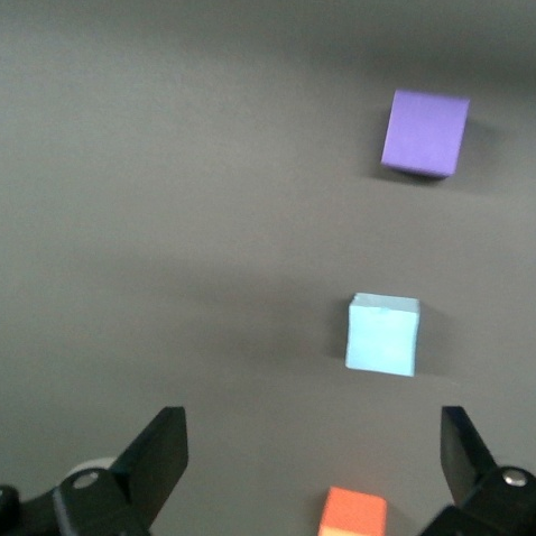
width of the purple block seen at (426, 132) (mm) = 62
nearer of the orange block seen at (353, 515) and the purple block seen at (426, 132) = purple block
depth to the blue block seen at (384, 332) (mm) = 389
